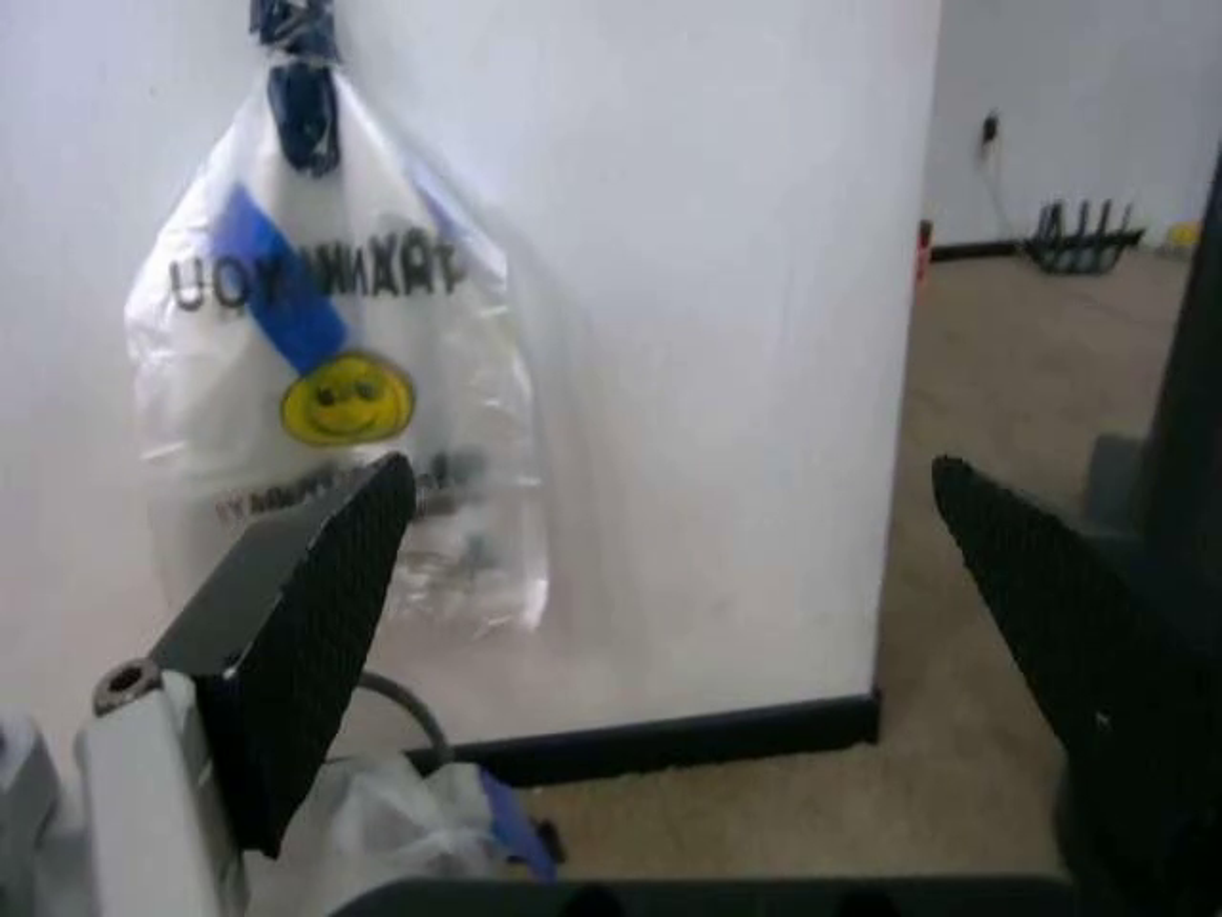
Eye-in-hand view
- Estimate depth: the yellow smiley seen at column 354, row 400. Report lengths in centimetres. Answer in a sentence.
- The depth of the yellow smiley seen at column 354, row 400 is 53.4 cm.
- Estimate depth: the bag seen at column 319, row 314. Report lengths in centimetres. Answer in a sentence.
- The depth of the bag seen at column 319, row 314 is 50.9 cm.
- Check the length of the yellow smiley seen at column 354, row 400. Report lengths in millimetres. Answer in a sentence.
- In real life, the yellow smiley seen at column 354, row 400 is about 102 mm long.
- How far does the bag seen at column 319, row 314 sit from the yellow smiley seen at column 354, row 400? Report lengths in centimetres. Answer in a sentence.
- The 3D distance between the yellow smiley seen at column 354, row 400 and the bag seen at column 319, row 314 comes to 6.0 cm.
